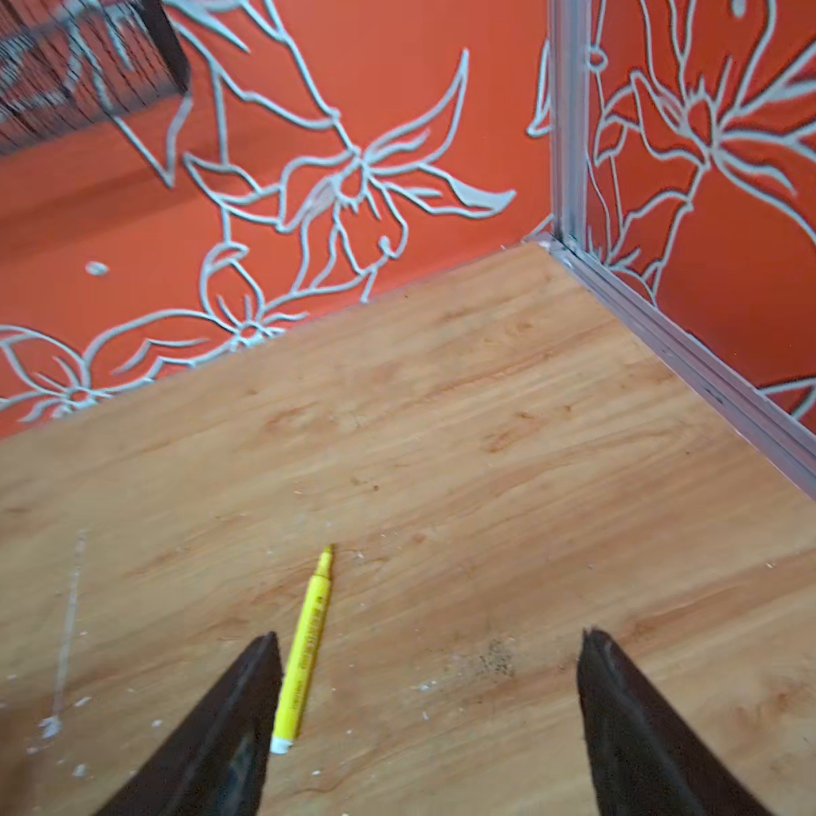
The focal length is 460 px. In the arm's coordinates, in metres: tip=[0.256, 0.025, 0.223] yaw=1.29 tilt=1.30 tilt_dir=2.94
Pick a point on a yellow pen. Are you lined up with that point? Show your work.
Yellow pen: at (308, 643)
Spot straight below the gripper: (529, 813)
Error right in the image ≈ -0.132 m
Error up in the image ≈ 0.085 m
Image right, in the arm's axes = (cos(yaw), sin(yaw)) = (cos(1.29), sin(1.29)) = (0.277, 0.961)
Image up, in the arm's axes = (-sin(yaw), cos(yaw)) = (-0.961, 0.277)
Move = error right · image right + error up · image up = -0.132 · (0.277, 0.961) + 0.085 · (-0.961, 0.277) = (-0.118, -0.103) m
Target = tip + move = (0.256, 0.025) + (-0.118, -0.103) = (0.138, -0.078) m
Length of the move = √((-0.118)² + (-0.103)²) = 0.157 m
Lined up (within 0.02 m)? 0.157 ≥ 0.02, so no
